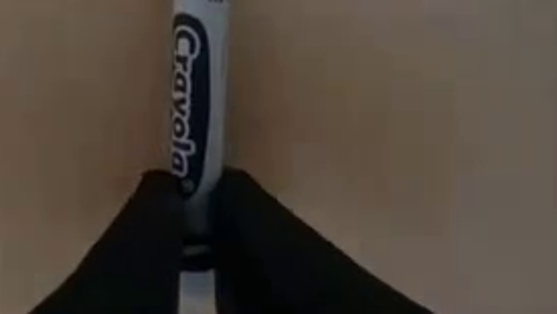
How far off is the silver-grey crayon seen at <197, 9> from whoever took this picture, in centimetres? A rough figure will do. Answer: 9 cm
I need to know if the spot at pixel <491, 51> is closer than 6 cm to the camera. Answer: No
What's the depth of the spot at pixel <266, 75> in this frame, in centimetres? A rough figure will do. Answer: 11 cm
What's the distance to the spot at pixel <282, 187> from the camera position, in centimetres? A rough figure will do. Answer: 12 cm
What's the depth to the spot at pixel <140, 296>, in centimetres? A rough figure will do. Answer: 7 cm
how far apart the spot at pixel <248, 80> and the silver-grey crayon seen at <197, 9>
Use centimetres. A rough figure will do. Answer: 2 cm
